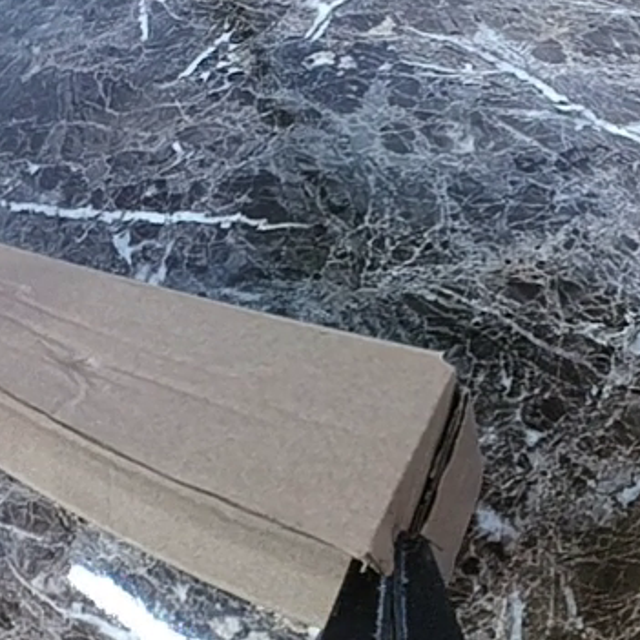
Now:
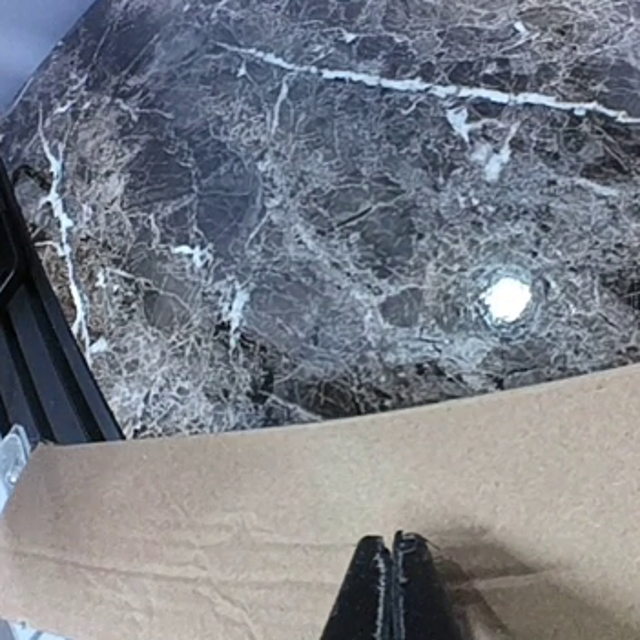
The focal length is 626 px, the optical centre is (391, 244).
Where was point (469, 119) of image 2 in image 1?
[131, 242]
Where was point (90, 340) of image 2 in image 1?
out of view
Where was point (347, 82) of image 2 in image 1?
[30, 214]
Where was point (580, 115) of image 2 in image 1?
[226, 228]
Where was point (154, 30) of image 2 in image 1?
out of view
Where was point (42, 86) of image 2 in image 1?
out of view
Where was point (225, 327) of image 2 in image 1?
out of view
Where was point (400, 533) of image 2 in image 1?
moved
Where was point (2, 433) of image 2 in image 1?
out of view
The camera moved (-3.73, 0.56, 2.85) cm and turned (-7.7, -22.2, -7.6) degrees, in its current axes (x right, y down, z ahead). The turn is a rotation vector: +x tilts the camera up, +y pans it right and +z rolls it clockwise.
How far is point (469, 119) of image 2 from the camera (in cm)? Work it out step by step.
In image 1: (131, 242)
Lens distortion: too large to triangulate
Depth by eye ≈ 25.3 cm
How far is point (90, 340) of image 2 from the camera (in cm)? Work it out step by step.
In image 1: out of view, so can't triangulate
Depth by eye ≈ 29.9 cm
